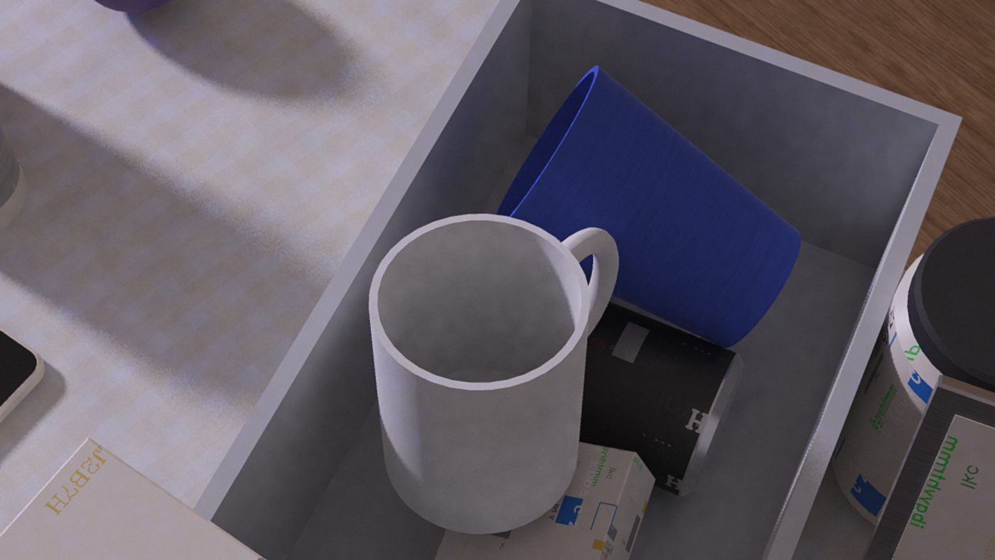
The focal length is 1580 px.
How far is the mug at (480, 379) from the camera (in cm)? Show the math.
Physical size ≈ 12.5 cm
Edges: (460, 531), (502, 216)
Apparent size = √((502 − 460)² + (531 − 216)²) = 318 px
Depth = focal length × physical size / apparent size = 1580 × 12.5 / 318 = 62.1 cm
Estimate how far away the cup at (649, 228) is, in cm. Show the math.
Physical size ≈ 6.2 cm
Edges: (617, 276), (702, 152)
Apparent size = √((702 − 617)² + (276 − 152)²) = 150 px
Depth = focal length × physical size / apparent size = 1580 × 6.2 / 150 = 65.3 cm
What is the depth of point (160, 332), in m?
0.736
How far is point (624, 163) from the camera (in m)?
0.626
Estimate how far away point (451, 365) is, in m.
0.652
